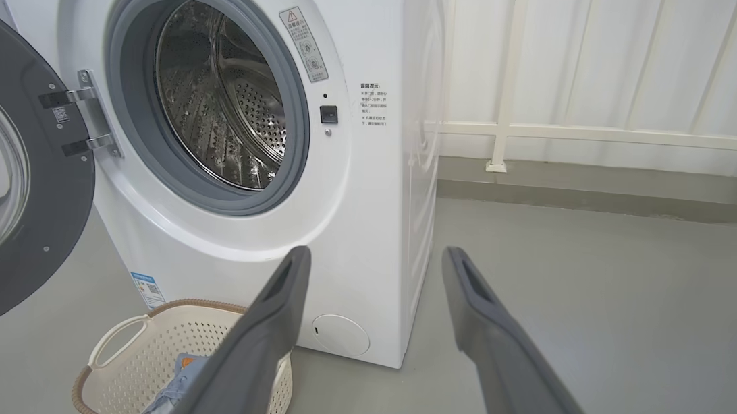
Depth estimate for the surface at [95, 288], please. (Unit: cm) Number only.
81.6
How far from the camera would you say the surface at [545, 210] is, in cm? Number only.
106.9
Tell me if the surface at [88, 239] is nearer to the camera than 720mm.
No
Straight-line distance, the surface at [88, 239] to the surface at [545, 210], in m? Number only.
1.464
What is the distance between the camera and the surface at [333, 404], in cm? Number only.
53.1
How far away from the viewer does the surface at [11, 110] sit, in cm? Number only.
39.1
